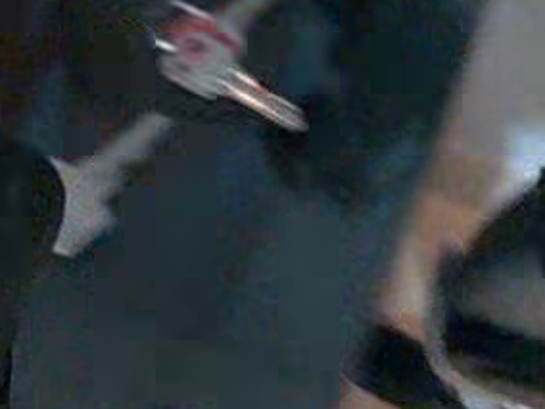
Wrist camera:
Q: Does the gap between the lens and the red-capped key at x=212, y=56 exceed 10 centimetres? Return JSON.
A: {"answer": true}
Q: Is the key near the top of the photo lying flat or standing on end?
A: It appears to be lying flat on the dark surface.
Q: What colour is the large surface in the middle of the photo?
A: Dark blue-grey
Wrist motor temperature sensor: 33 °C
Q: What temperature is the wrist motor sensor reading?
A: The wrist motor sensor reads 33 °C.
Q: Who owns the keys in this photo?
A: I can't tell from the photo who owns the keys.
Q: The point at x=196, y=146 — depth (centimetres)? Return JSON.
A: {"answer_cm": 24.2}
